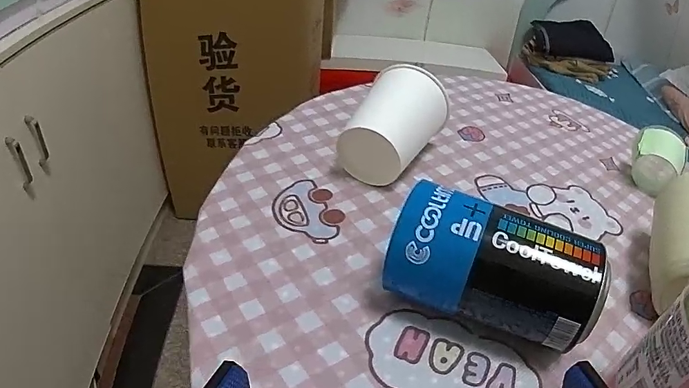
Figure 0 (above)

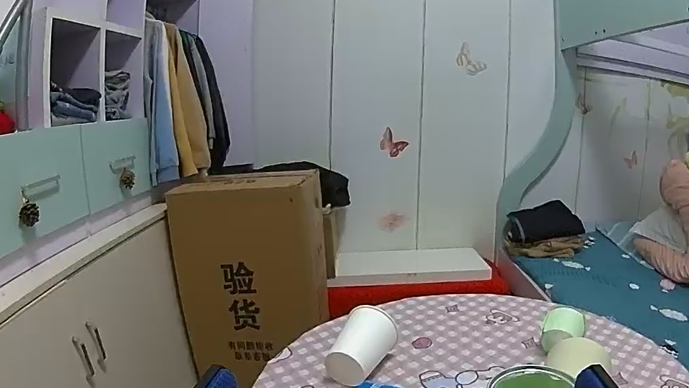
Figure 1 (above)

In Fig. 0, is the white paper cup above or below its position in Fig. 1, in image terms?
above

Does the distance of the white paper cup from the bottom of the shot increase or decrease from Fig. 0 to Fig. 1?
decrease

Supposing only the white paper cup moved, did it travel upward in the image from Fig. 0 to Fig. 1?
no

